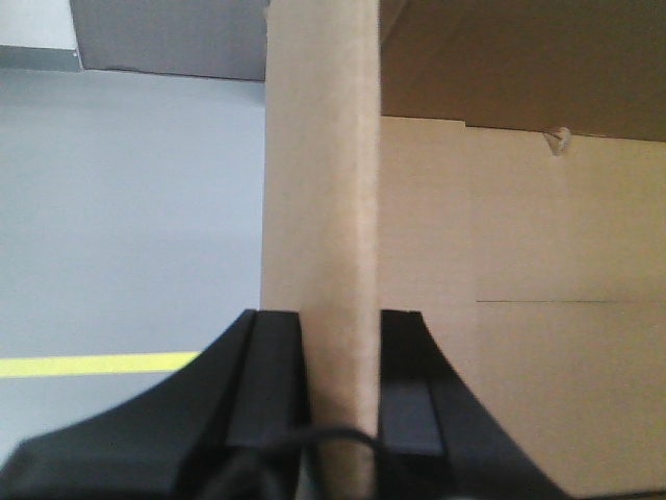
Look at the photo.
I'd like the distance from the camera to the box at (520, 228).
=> 353 millimetres.
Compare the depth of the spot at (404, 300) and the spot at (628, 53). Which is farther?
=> The spot at (404, 300).
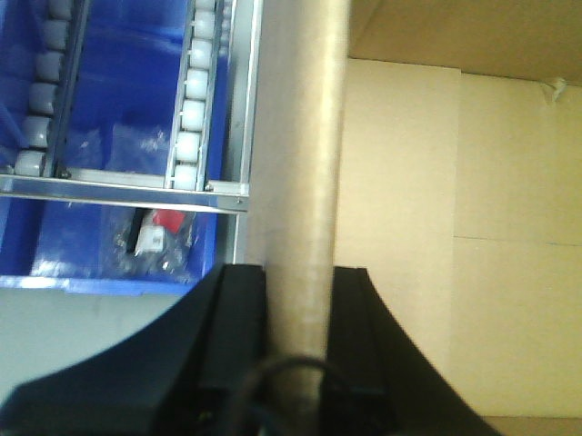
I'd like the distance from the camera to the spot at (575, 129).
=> 364 millimetres.
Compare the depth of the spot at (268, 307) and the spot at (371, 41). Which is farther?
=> The spot at (371, 41).
